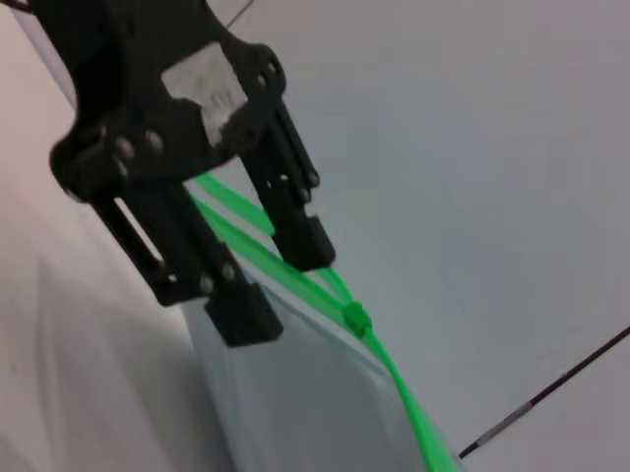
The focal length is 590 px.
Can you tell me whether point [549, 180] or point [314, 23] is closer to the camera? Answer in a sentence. Point [549, 180] is nearer the lens.
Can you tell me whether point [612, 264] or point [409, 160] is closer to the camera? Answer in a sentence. Point [612, 264] is nearer the lens.
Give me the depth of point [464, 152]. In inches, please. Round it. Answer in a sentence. The camera is 18 in from point [464, 152].
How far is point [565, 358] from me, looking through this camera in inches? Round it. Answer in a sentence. Point [565, 358] sits about 16 in away.
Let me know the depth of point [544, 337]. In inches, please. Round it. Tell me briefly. Around 17 in.
